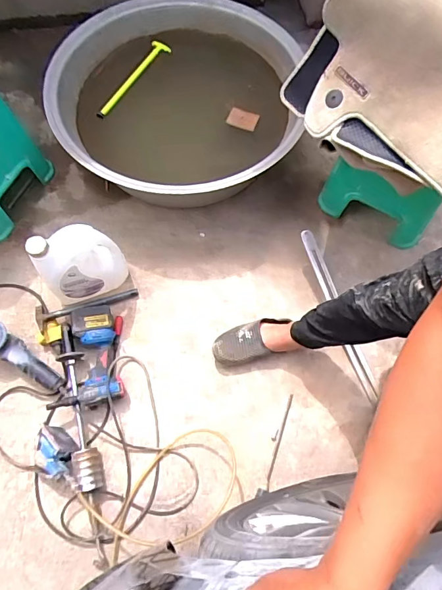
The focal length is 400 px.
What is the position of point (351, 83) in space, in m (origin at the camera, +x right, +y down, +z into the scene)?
(0.321, -0.520, 0.990)

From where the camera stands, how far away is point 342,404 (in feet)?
3.94

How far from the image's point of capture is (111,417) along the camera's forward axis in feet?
3.80

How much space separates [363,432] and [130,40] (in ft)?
5.61

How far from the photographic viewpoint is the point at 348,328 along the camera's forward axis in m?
0.99

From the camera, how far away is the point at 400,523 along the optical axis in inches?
11.85

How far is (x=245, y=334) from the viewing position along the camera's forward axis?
47.40 inches

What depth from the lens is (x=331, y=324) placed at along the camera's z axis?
39.87 inches

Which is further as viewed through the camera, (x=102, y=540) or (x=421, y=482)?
(x=102, y=540)

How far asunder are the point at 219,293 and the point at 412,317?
69.1 centimetres

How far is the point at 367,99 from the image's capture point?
98.1 cm

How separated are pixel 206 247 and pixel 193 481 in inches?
29.21

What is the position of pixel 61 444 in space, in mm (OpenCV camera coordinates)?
(-421, 395, 1063)

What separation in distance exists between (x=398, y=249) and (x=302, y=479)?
32.88 inches

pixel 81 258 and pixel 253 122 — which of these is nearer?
pixel 81 258

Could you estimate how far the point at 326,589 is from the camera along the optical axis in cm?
30.7

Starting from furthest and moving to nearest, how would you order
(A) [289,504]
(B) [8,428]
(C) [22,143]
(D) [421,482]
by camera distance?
(C) [22,143] > (B) [8,428] > (A) [289,504] > (D) [421,482]

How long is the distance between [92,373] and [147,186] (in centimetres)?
56.7

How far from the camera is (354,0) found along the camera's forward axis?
3.137 feet

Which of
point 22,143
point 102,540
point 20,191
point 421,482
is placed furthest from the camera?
point 20,191

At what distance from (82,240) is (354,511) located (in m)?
0.97

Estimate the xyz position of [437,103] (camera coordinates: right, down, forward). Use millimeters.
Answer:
(479, -425, 893)

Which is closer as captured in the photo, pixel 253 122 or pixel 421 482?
pixel 421 482
